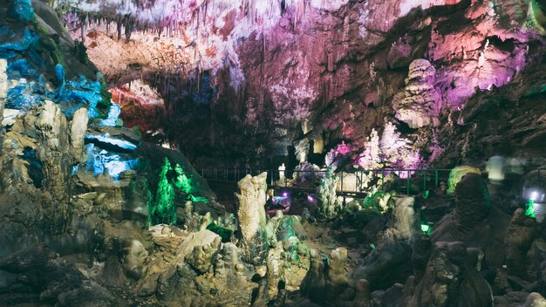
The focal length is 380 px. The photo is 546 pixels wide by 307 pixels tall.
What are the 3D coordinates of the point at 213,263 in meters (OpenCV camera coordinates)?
(-1.22, 2.26, 7.69)

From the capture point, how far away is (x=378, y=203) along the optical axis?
13.2 meters

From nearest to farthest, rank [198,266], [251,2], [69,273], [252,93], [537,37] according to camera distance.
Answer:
[69,273] < [198,266] < [537,37] < [251,2] < [252,93]

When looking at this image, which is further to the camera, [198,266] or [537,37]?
[537,37]

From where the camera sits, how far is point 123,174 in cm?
1262

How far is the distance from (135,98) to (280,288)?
2456cm

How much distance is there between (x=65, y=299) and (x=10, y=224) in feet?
15.6

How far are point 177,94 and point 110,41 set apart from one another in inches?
229

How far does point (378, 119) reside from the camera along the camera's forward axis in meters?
21.7

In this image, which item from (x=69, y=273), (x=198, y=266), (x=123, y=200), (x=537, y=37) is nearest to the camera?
(x=69, y=273)

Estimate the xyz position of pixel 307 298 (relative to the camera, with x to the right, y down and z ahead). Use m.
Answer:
(0.56, 2.35, 6.07)

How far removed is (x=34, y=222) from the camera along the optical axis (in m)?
8.26

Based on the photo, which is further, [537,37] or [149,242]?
[537,37]

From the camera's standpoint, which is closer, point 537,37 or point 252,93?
point 537,37

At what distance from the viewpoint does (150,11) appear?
827 inches

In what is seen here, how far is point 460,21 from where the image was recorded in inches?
783

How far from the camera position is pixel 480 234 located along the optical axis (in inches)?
237

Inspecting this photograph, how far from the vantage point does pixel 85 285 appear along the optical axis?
460 centimetres

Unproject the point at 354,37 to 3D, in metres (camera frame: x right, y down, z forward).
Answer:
(4.89, -6.98, 22.52)

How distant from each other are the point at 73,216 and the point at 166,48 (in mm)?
16849

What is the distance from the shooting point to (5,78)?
27.4ft

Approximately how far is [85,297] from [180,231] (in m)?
5.76

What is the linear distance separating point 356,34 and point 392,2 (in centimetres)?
260
